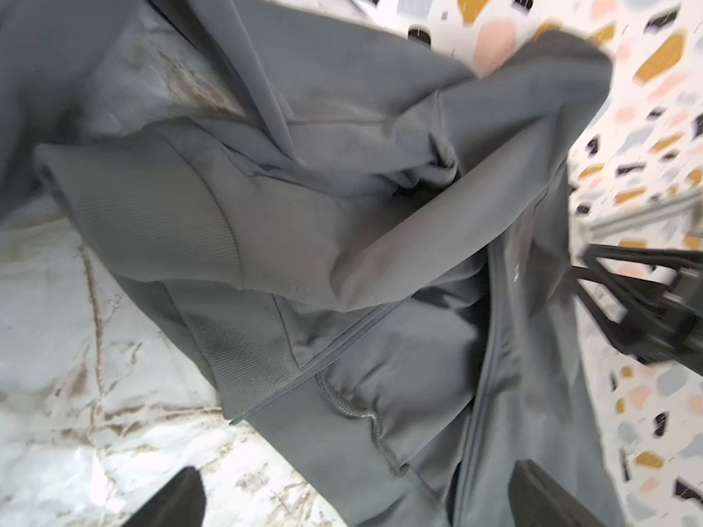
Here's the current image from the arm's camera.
Question: Identify whether the zip at x=473, y=434 is left or right of the gripper in the image.
Answer: Right

Question: Identify whether the fabric at x=333, y=234 is left or right of the gripper in the image.
Answer: Left

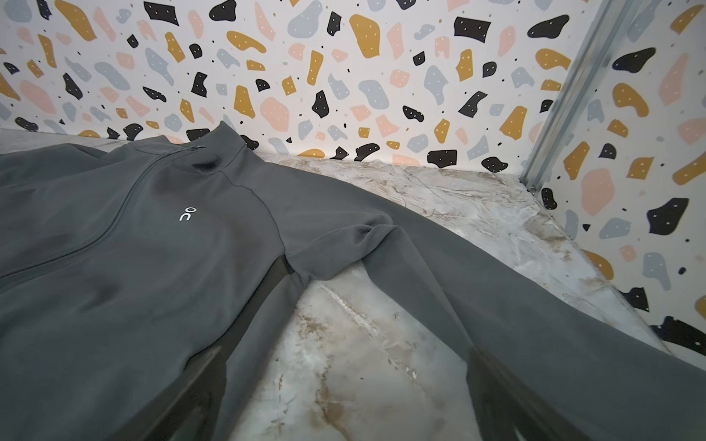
Question: Identify whether the fabric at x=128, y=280 is left or right of the gripper in the image.
Answer: Left

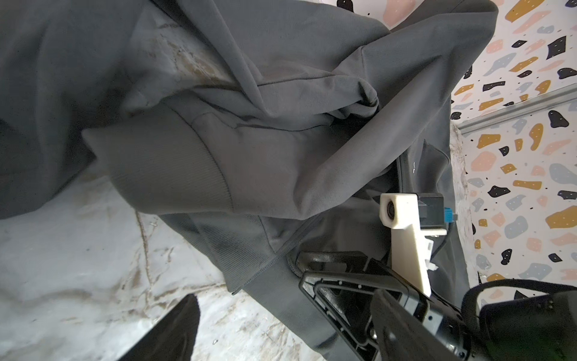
Question: Identify whether the fabric at x=261, y=154 is left or right of the gripper in the image.
Answer: Left

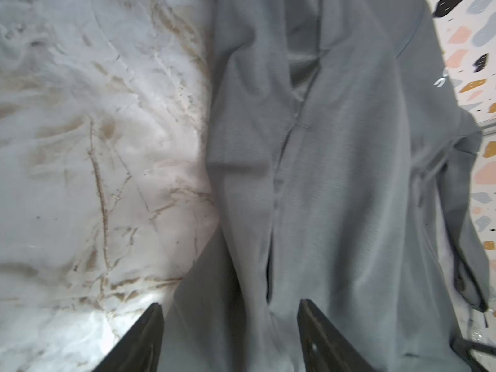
Question: Identify whether the white logo is left or right of the gripper in the image.
Answer: Right

